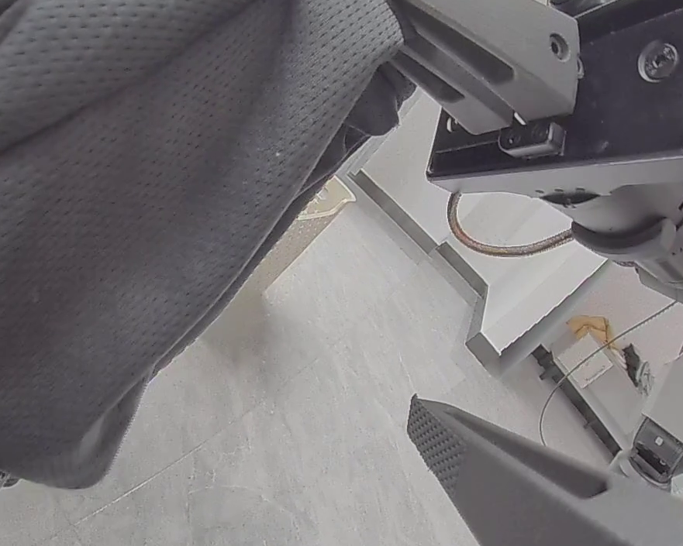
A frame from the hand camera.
pixel of the hanging cloth: (88, 202)
the spot at pixel (231, 483) camera depth: 0.63 meters
